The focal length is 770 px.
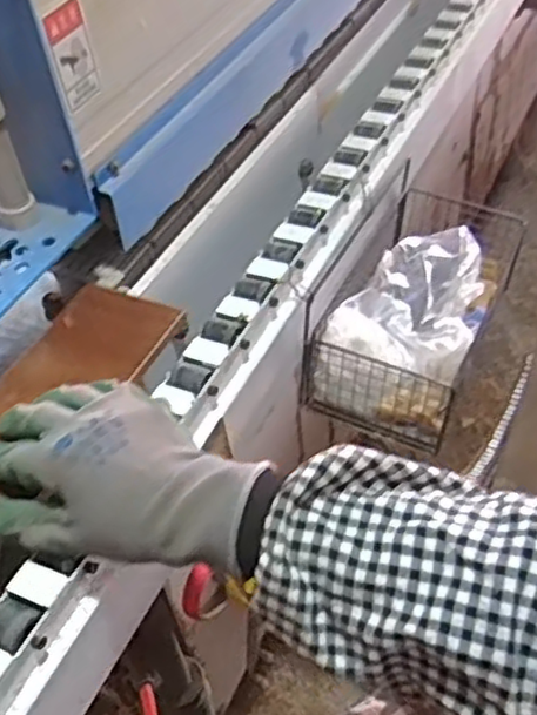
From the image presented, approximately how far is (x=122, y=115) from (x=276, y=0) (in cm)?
26.2

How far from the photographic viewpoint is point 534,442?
86.8 centimetres

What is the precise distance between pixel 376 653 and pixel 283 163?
1.985 feet

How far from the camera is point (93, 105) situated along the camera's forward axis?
1.778ft

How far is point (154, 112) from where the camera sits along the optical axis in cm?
61.3

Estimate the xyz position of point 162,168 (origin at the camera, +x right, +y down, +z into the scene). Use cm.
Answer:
(-8.5, -15.1, 63.6)

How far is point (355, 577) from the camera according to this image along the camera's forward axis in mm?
348

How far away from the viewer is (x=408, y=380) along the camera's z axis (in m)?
0.645

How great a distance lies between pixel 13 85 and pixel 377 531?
0.367 m

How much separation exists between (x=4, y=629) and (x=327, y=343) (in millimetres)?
355

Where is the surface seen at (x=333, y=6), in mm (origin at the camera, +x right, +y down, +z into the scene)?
(72, -385, 875)

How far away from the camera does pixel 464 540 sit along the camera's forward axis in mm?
338

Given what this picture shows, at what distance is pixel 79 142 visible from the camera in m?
0.536

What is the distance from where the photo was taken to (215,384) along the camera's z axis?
1.791ft

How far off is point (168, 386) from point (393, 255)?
1.189 ft

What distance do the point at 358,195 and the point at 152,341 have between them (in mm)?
272

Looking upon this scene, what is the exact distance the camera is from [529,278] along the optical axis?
2119mm

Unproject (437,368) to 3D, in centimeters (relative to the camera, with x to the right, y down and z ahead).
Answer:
(15.0, 1.0, 68.0)
